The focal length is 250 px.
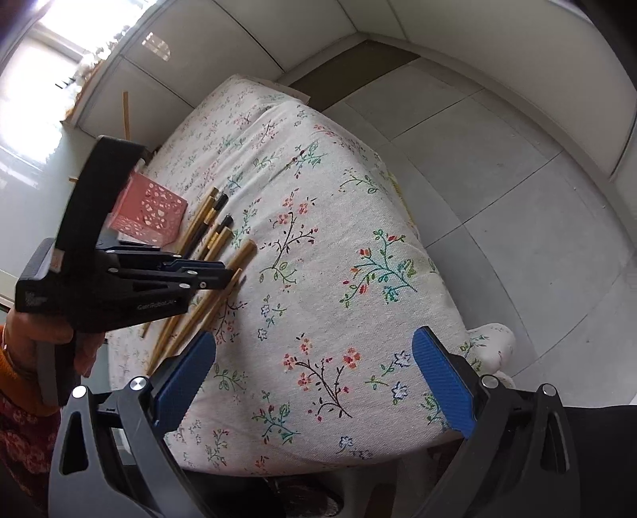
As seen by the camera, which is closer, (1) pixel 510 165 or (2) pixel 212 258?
(2) pixel 212 258

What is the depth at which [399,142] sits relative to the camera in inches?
21.20

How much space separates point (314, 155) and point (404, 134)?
1.527 feet

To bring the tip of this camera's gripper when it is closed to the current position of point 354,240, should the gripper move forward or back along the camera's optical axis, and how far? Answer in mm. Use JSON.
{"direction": "forward", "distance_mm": 28}

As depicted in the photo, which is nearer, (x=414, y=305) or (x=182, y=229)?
(x=414, y=305)

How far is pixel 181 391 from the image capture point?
75 mm

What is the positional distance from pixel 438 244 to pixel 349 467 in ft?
1.358

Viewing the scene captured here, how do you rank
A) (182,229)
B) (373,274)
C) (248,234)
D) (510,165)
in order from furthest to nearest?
(510,165) → (182,229) → (248,234) → (373,274)

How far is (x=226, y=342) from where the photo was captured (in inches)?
7.58

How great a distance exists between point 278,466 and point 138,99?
1232 mm

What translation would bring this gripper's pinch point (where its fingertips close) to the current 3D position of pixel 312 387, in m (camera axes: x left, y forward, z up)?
(0.002, 0.011, -0.041)

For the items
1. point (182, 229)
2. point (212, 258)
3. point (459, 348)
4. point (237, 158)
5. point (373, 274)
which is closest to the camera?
point (459, 348)

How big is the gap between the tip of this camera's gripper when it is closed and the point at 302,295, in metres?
0.041

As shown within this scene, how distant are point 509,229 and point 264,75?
3.501 feet

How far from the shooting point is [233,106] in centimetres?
37.8

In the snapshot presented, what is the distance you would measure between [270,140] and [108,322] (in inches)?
9.51

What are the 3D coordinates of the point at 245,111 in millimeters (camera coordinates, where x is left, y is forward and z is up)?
(113, 338, 251)

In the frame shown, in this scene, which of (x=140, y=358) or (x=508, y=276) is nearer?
(x=140, y=358)

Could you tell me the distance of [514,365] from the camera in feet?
0.952

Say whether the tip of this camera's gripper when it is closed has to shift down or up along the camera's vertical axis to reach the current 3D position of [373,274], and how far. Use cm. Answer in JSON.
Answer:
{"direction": "up", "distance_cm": 3.0}

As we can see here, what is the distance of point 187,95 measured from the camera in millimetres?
760

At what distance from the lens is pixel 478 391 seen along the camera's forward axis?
0.061 meters

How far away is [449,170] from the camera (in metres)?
0.448

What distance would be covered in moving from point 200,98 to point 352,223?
1.074 metres

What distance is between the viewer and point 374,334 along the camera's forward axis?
0.430 feet

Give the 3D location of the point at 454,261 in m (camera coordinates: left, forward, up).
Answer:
(-0.258, 0.402, 0.003)

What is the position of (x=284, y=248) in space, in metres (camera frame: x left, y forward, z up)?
(0.023, 0.188, 0.012)
